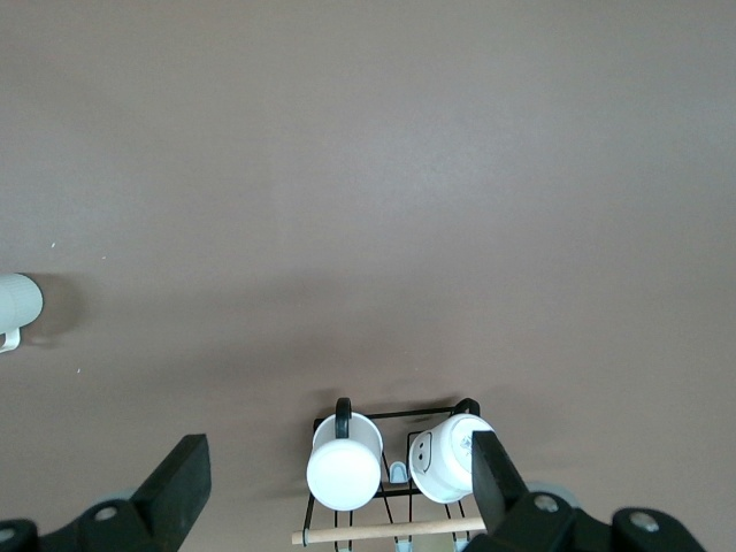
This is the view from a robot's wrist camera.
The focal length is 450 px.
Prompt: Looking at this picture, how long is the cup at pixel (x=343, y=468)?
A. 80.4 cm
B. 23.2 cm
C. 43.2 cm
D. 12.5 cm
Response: D

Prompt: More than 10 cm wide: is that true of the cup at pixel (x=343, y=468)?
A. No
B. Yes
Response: A

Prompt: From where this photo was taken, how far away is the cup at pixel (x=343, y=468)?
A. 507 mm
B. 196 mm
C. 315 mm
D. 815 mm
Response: A

